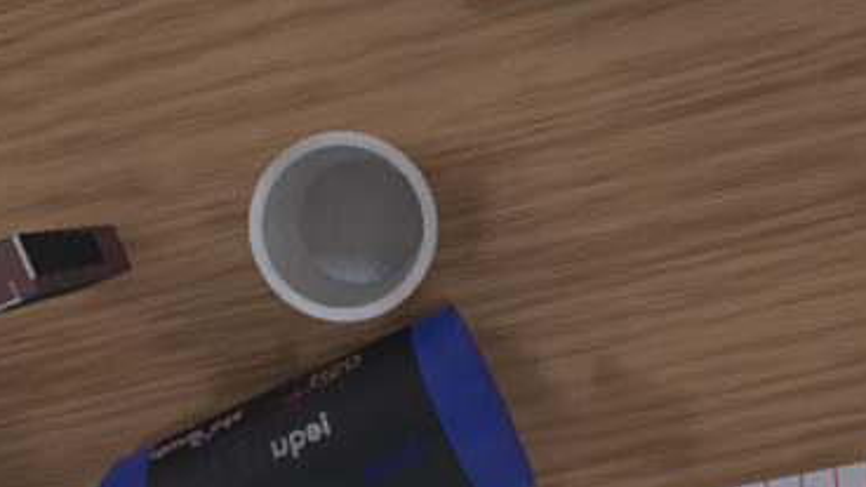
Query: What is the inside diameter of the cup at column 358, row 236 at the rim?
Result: 2.0 inches
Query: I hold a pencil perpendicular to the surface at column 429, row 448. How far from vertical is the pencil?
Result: 4 deg
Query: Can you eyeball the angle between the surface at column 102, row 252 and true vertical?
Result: 0 deg
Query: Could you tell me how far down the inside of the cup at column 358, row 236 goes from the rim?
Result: 1.7 inches
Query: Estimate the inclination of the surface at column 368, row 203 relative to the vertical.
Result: 90 deg
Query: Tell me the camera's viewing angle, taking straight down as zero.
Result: 5 deg
